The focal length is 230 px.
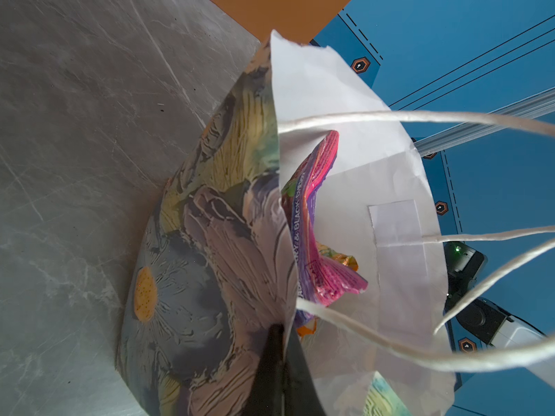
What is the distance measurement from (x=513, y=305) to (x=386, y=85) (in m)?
0.653

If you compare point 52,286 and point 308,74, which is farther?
point 52,286

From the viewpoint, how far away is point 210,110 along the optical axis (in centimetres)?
38.4

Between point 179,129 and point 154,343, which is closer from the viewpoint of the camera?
point 154,343

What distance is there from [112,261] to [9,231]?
8.3 cm

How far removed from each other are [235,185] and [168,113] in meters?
0.301

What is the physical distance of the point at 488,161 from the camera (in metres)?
0.702

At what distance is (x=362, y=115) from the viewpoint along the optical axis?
13.3cm

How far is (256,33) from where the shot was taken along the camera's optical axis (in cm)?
48.4

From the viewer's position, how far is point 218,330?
4.49 inches

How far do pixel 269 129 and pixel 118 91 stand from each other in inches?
12.33

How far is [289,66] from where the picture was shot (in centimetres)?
10.1

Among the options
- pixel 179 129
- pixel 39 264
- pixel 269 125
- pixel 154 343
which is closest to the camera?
pixel 269 125

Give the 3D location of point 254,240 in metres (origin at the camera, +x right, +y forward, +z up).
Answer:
(-0.009, 0.092, -0.012)

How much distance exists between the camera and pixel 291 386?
0.065 metres

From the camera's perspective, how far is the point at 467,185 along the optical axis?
2.411ft

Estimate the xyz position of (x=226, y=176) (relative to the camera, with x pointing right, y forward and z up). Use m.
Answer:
(-0.022, 0.102, 0.013)

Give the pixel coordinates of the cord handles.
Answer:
[463, 118]
